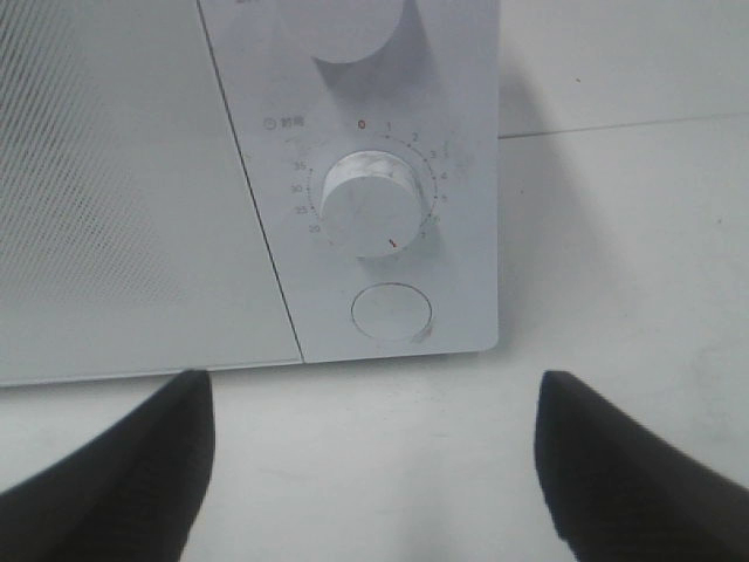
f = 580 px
the round button at column 391, row 310 aperture needed: 3.5 cm.
the round white knob at column 372, row 201 aperture needed: 3.6 cm.
nearer the camera, the round button at column 391, row 310 or the round white knob at column 372, row 201: The round white knob.
